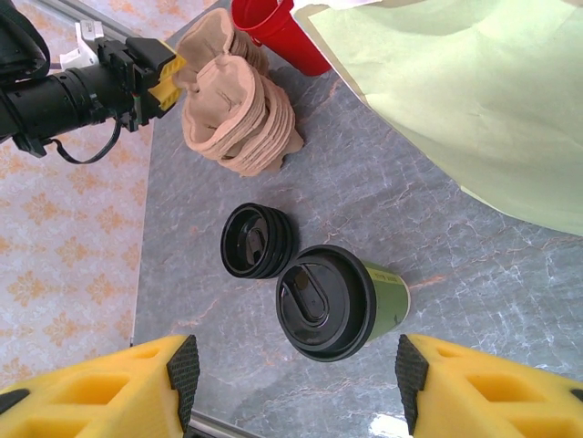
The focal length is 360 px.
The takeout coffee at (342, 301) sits 255 millimeters from the camera.
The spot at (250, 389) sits 457 millimeters from the camera.
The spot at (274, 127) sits 391 millimeters from the camera.
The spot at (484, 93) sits 110 millimeters from the camera.
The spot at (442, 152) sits 172 millimeters from the camera.
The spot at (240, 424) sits 459 millimeters from the camera.
